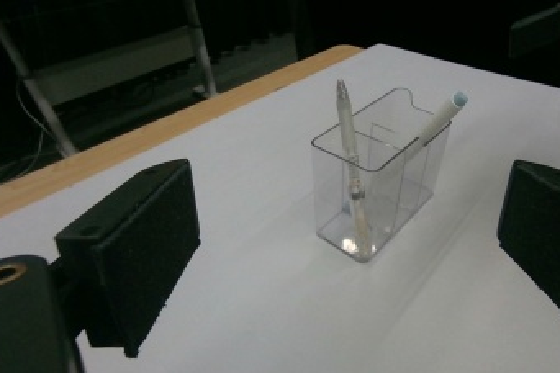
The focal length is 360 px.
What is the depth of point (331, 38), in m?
1.401
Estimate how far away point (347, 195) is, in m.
0.271
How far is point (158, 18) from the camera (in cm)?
181.3
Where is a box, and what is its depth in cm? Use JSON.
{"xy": [380, 170], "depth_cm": 24.7}
